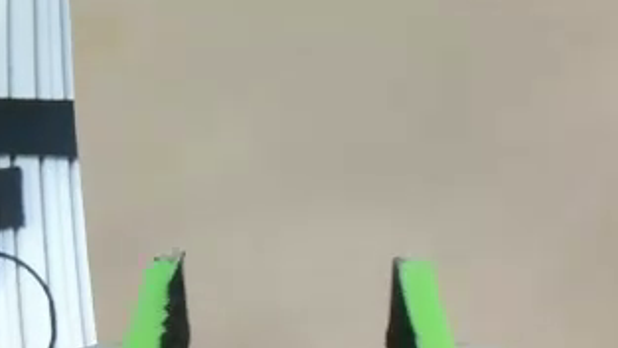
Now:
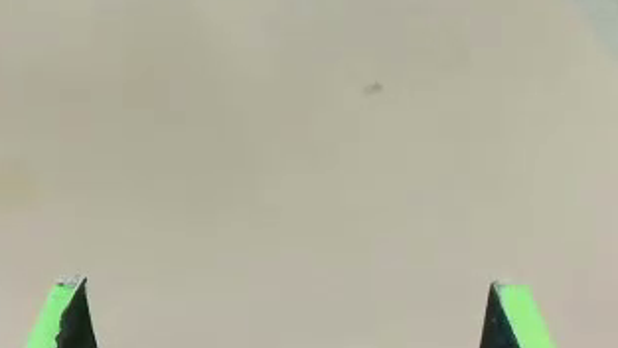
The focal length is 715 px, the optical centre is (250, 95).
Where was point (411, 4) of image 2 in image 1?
out of view
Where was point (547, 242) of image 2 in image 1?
[611, 181]
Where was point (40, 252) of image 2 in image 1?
[132, 109]
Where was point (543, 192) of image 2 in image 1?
[617, 131]
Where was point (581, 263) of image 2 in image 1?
out of view
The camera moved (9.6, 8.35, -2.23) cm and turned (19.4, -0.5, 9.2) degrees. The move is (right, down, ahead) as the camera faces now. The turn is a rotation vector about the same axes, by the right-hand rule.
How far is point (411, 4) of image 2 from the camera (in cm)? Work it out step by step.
Match in image 1: out of view, so can't triangulate
Depth by eye ~ 68.9 cm
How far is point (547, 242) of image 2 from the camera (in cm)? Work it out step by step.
Match in image 1: (611, 181)
Lens distortion: too large to triangulate
Depth by eye ~ 51.3 cm
